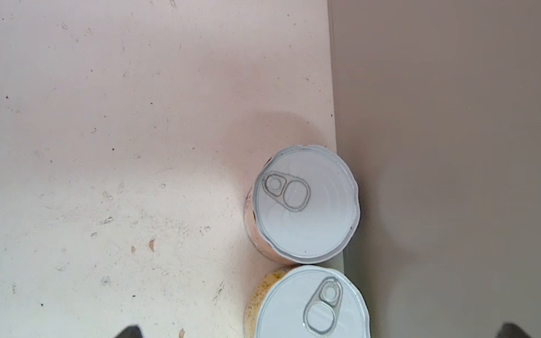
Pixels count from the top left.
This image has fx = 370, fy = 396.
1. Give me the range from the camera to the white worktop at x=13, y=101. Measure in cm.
29.8 centimetres
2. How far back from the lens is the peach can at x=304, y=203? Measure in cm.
25.1 centimetres
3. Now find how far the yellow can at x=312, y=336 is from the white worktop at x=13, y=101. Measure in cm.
26.5 centimetres
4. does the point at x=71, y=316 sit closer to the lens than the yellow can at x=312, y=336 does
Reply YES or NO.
NO
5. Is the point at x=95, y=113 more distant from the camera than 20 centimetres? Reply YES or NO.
YES
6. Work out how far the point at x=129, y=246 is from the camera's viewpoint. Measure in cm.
28.8 centimetres
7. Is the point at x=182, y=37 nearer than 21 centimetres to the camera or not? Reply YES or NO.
NO
